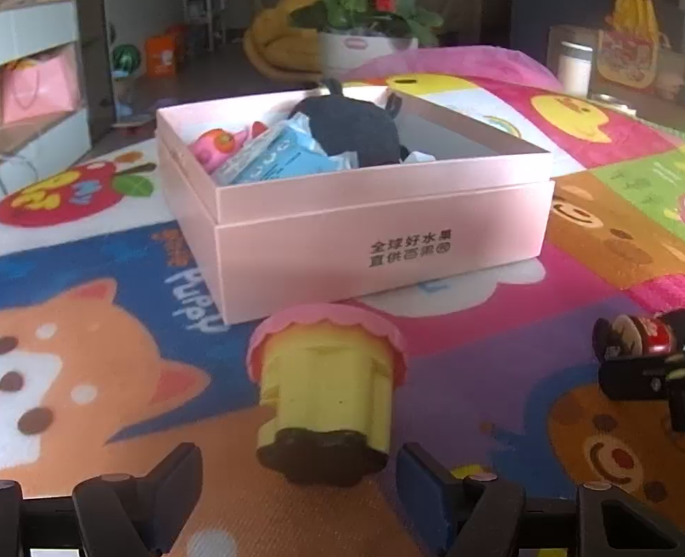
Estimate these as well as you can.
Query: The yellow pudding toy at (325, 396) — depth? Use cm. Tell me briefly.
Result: Along the camera's viewing axis, the yellow pudding toy at (325, 396) is 14.2 cm out.
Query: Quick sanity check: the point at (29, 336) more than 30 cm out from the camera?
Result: No
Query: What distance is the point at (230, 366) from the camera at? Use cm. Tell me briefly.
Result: The range from the camera to the point at (230, 366) is 22.0 cm.
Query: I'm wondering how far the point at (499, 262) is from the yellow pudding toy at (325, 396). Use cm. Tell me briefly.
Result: The yellow pudding toy at (325, 396) and the point at (499, 262) are 19.0 cm apart.
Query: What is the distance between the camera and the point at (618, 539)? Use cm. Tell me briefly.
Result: The range from the camera to the point at (618, 539) is 7.9 cm.
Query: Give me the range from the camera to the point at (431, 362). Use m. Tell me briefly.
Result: In this image, the depth of the point at (431, 362) is roughly 0.227 m.
